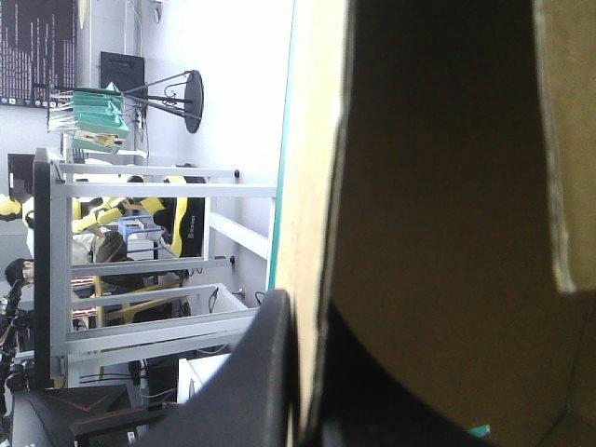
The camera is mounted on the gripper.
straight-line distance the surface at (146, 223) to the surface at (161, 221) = 325 mm
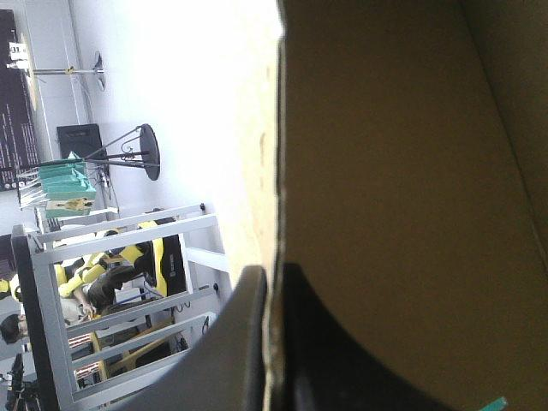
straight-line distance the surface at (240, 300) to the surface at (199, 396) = 34 mm
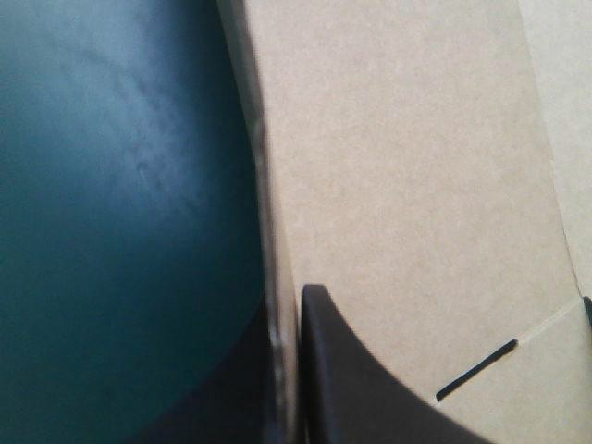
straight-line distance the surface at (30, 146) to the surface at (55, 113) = 18 mm
